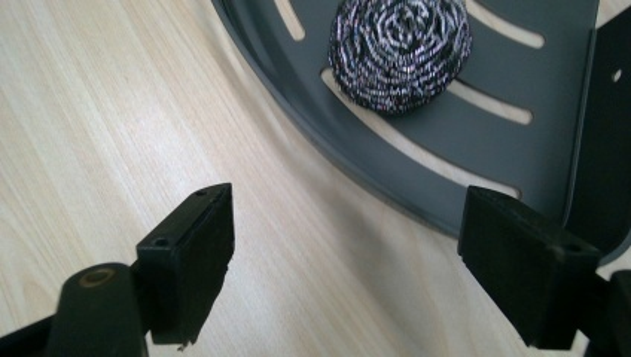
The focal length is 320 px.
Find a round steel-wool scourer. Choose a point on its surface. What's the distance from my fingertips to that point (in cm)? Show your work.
Where the fingertips would meet: at (340, 197), depth ≈ 11.2 cm
Round steel-wool scourer: at (399, 49), depth ≈ 13.1 cm
Forward = object depth − fingertip depth = 13.1 − 11.2 = 1.9 cm
Right of the fingertips ≈ 2.5 cm
Down from the fingertips ≈ -5.9 cm
Straight-line distance = √(forward² + right² + down²) = √(1.9² + 2.5² + (-5.9)²) = 6.7 cm
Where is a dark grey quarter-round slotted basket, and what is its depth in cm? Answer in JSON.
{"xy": [560, 158], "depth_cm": 16.1}
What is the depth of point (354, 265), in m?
0.164
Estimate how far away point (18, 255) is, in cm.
17.4
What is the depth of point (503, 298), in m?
0.078
